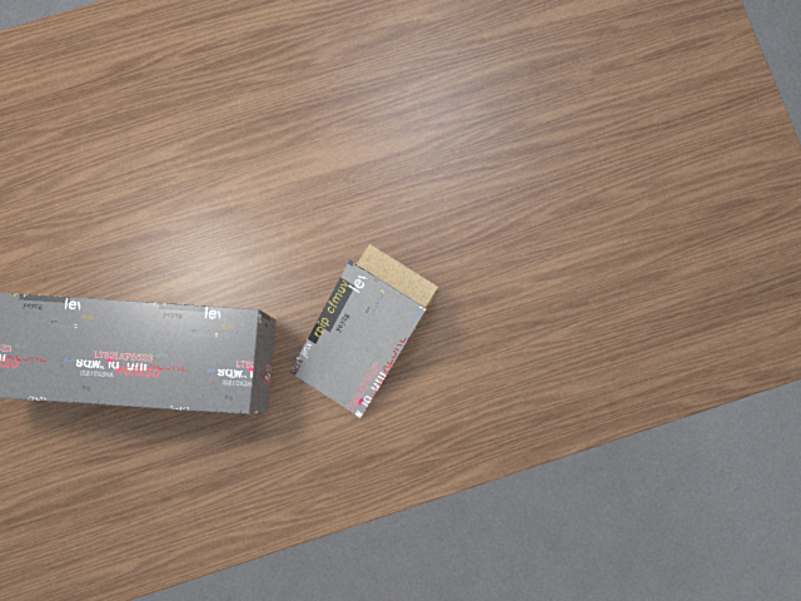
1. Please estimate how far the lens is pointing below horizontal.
roughly 82 deg
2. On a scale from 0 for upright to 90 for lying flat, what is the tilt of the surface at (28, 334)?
roughly 90 deg
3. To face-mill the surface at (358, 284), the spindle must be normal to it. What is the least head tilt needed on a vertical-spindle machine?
roughly 30 deg
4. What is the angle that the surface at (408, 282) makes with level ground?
roughly 0 deg
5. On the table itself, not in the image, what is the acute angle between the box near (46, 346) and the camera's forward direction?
roughly 84 deg
